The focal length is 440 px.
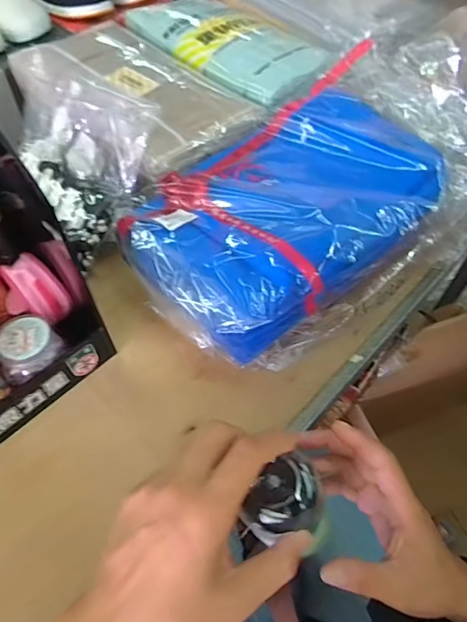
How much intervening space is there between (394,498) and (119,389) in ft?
0.954

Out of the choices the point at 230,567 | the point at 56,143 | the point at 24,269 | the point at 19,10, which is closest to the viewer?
the point at 230,567

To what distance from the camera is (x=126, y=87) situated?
554mm

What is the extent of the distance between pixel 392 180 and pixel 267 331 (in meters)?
0.221

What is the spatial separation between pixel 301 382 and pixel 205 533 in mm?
268

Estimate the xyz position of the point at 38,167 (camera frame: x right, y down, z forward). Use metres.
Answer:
(-0.248, -0.184, 0.563)

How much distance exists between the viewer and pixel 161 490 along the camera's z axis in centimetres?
23.4

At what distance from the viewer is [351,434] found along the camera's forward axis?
29.4 centimetres

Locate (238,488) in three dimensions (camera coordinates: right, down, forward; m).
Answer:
(0.002, 0.090, 0.223)

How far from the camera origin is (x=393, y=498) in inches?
11.30

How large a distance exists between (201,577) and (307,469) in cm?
8.5

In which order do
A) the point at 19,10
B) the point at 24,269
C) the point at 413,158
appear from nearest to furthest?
the point at 24,269 → the point at 413,158 → the point at 19,10

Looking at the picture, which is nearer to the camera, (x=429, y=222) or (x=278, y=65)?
(x=429, y=222)

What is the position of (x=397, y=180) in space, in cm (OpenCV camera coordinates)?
(17.4, -13.9, 47.0)

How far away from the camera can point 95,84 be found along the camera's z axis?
54.7 cm

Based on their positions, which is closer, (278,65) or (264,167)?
(264,167)

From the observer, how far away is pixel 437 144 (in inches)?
20.41

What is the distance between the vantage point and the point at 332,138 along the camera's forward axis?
0.493 m

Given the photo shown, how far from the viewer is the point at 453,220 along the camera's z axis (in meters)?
0.563

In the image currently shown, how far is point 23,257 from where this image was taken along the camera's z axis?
1.448 ft

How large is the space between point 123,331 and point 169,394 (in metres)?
0.098

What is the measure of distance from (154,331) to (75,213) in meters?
0.186

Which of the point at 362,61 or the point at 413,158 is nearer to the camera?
the point at 413,158
